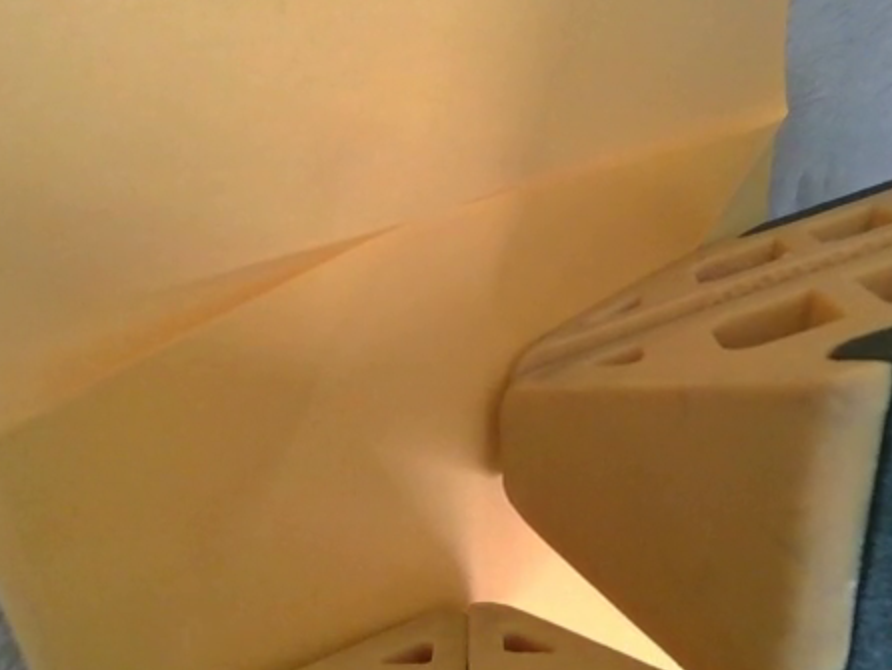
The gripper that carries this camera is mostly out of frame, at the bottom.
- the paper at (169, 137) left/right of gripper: left
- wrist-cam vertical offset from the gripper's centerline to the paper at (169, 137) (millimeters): up by 62
